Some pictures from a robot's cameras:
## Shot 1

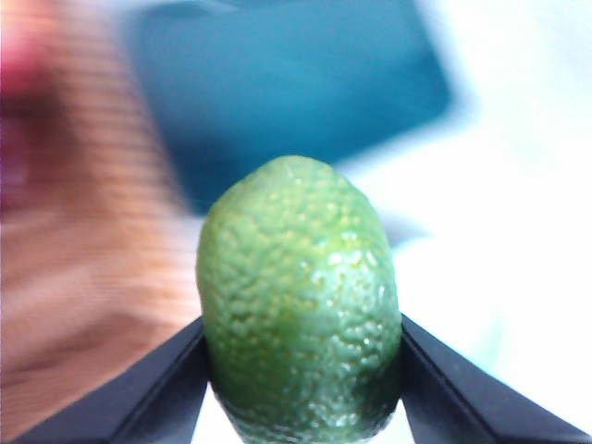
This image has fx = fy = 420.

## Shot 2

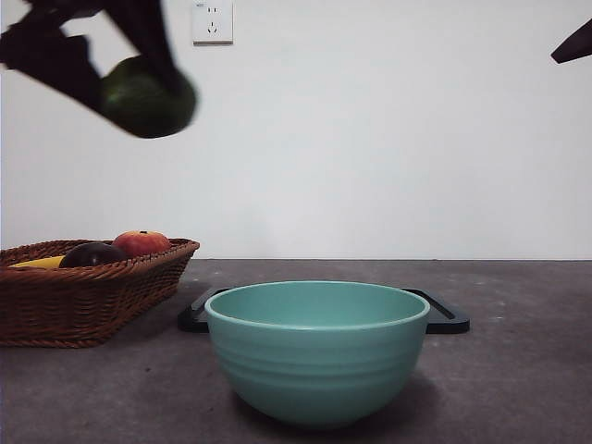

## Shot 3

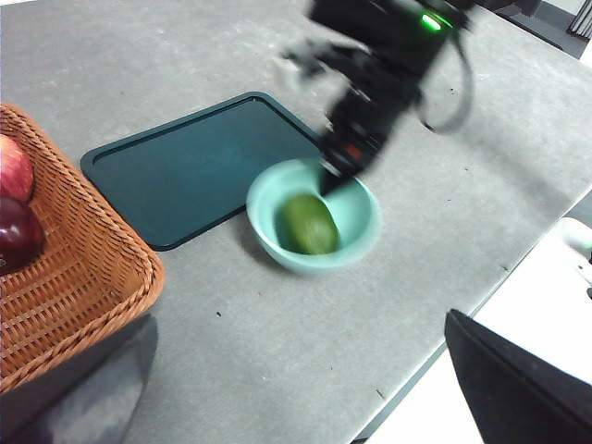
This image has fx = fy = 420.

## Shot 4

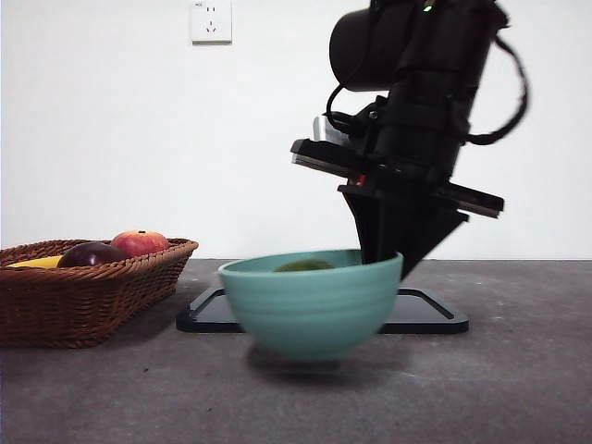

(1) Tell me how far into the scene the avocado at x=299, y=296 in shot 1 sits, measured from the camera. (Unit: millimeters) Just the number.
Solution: 83
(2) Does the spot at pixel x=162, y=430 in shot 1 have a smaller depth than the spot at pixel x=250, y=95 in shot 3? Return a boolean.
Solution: True
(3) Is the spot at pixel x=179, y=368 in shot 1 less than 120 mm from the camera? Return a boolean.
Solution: True
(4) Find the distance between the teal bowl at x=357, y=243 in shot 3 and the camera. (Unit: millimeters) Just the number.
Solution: 408
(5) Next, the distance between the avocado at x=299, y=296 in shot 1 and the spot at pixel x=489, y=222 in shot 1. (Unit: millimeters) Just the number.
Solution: 338
